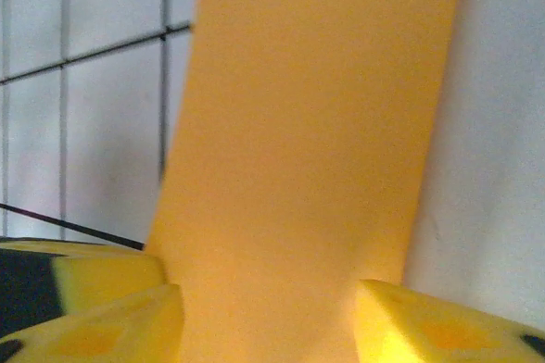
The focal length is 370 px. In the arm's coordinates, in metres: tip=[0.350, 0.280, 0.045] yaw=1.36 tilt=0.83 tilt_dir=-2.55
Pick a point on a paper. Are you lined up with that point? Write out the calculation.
Paper: at (314, 144)
Spot straight below the gripper: (322, 279)
Offset right in the picture ≈ 0.000 m
Offset up in the picture ≈ 0.043 m
Picture right, in the arm's axes = (cos(yaw), sin(yaw)) = (cos(1.36), sin(1.36)) = (0.209, 0.978)
Picture up, in the arm's axes = (-sin(yaw), cos(yaw)) = (-0.978, 0.209)
Move = offset right × picture right + offset up × picture up = 0.000 × (0.209, 0.978) + 0.043 × (-0.978, 0.209) = (-0.042, 0.009) m
Target = tip + move = (0.350, 0.280) + (-0.042, 0.009) = (0.308, 0.289) m
Length of the move = √((-0.042)² + 0.009²) = 0.043 m
Lined up (within 0.02 m)? 0.043 ≥ 0.02, so no
